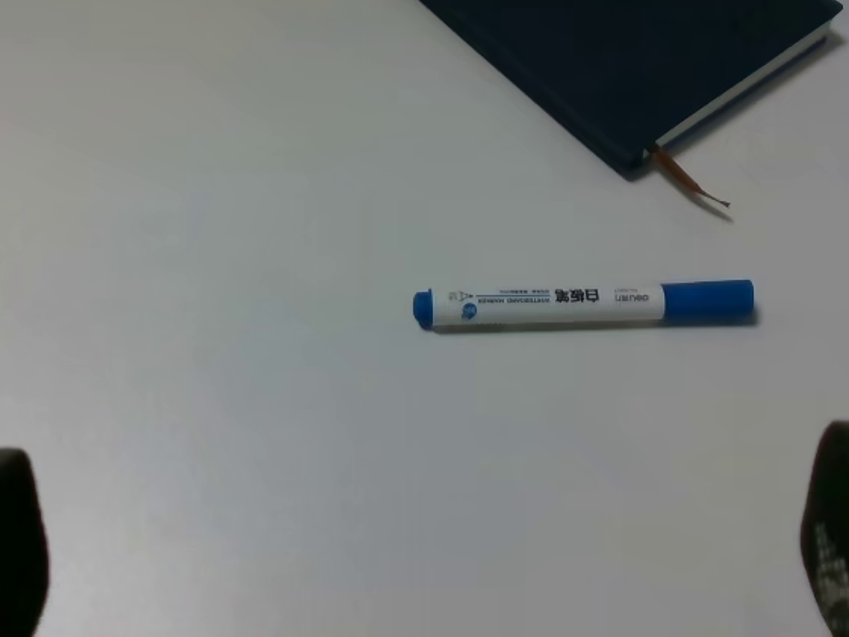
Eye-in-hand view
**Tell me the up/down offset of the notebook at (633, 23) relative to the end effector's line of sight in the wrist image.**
Viewed through the wrist-mounted camera, the notebook at (633, 23) is displaced vertically from the gripper's boresight by 0.5 inches up.

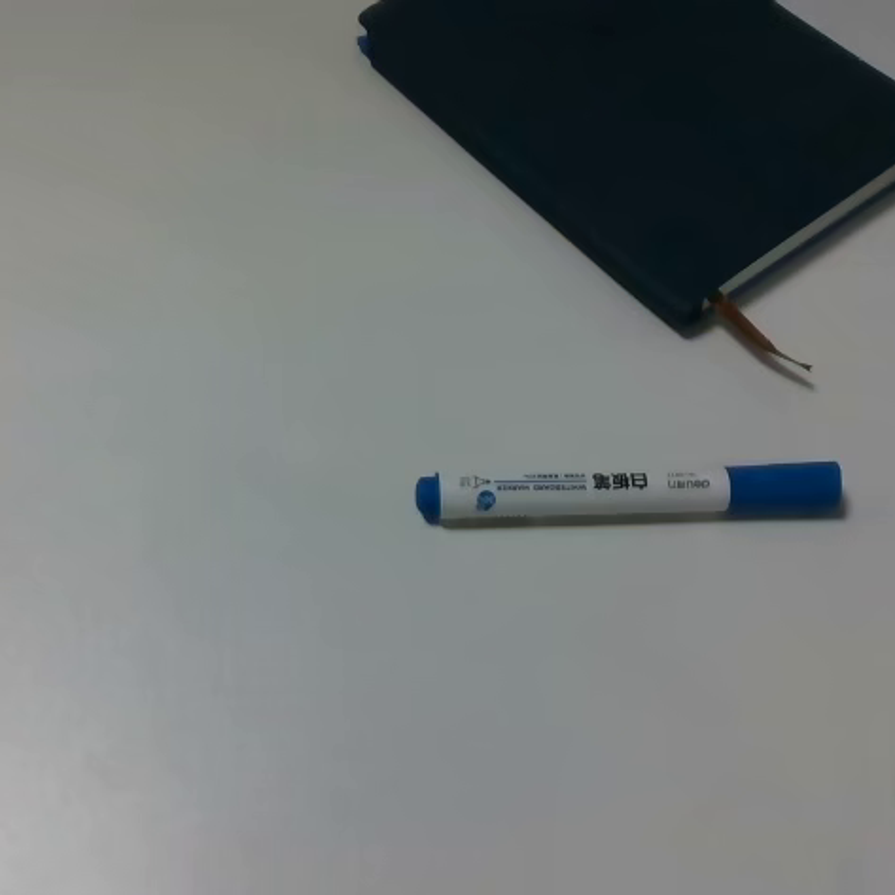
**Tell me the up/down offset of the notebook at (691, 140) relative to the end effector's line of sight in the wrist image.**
Viewed through the wrist-mounted camera, the notebook at (691, 140) is displaced vertically from the gripper's boresight by 0.5 inches up.

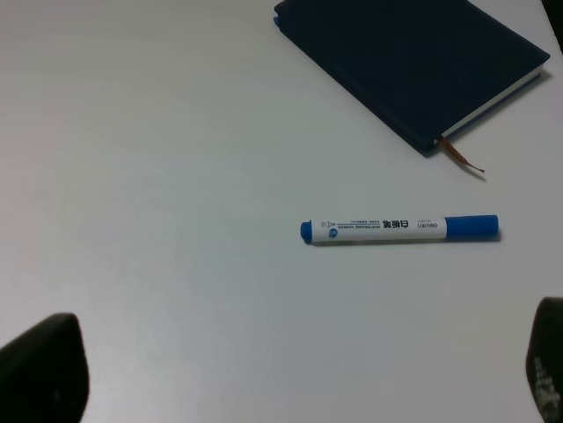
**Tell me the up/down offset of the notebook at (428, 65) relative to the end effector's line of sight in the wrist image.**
Viewed through the wrist-mounted camera, the notebook at (428, 65) is displaced vertically from the gripper's boresight by 0.4 inches up.

